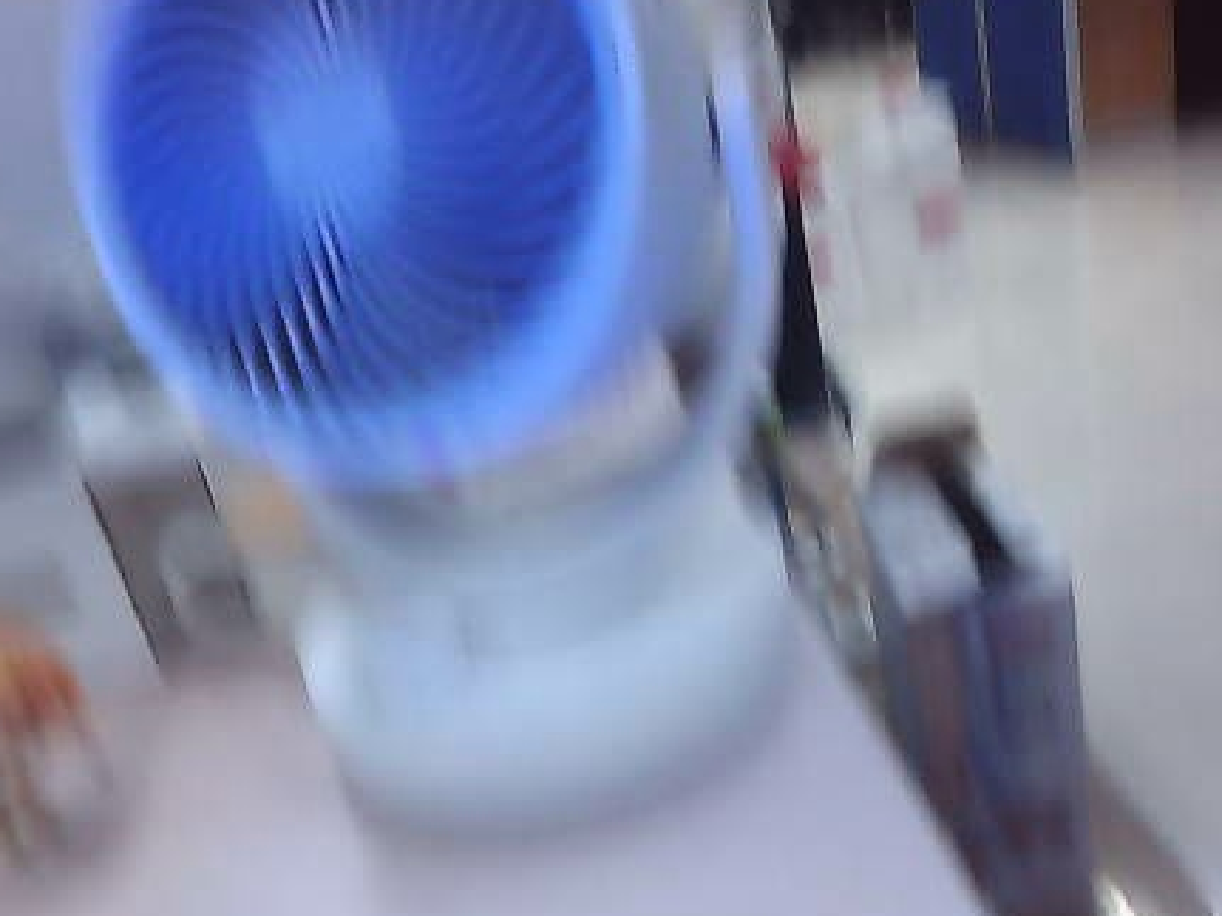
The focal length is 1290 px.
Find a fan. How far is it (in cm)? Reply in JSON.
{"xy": [426, 185], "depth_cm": 40.0}
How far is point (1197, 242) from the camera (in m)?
3.25
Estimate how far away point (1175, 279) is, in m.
3.06
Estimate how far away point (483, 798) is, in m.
0.47
